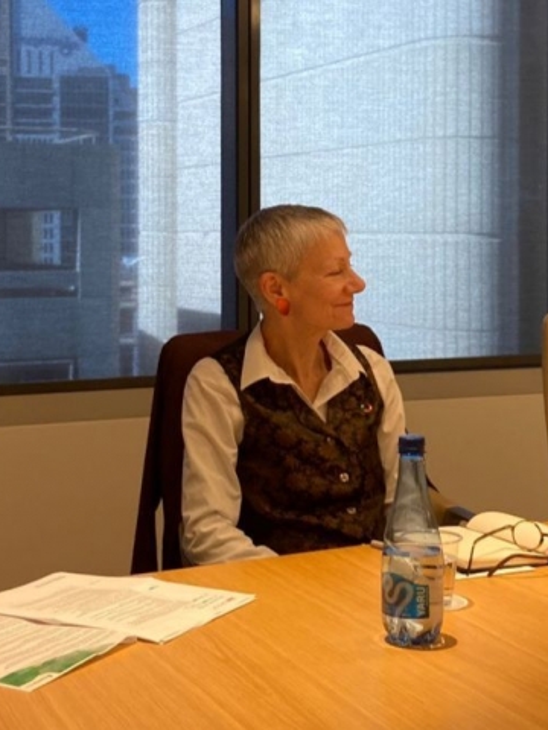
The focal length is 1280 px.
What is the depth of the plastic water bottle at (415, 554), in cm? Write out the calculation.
Opposite edges: (413, 434), (411, 647)
Physical span ≈ 27.3 cm
Apparent span = √((413 − 411)² + (647 − 434)²) = 213 px
Distance from the camera = focal length × physical span ÷ apparent span = 1280 × 27.3 ÷ 213 = 164.1 cm
